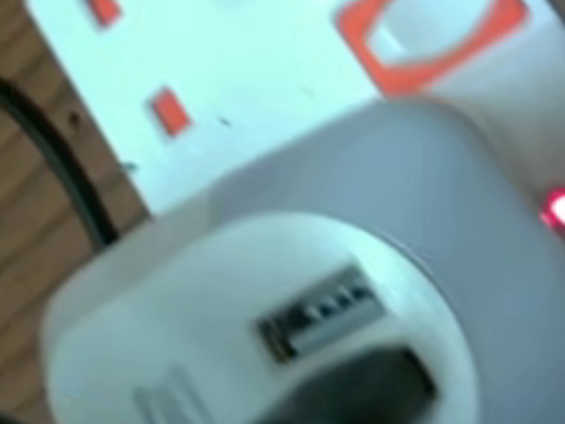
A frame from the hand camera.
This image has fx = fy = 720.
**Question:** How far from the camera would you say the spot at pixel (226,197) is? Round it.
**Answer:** 8 centimeters.

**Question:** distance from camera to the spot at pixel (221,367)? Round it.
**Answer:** 8 centimeters.

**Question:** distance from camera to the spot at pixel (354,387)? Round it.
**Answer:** 7 centimeters.

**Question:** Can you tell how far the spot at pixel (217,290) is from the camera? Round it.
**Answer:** 8 centimeters.

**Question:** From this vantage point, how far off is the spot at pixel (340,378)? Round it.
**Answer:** 7 centimeters.

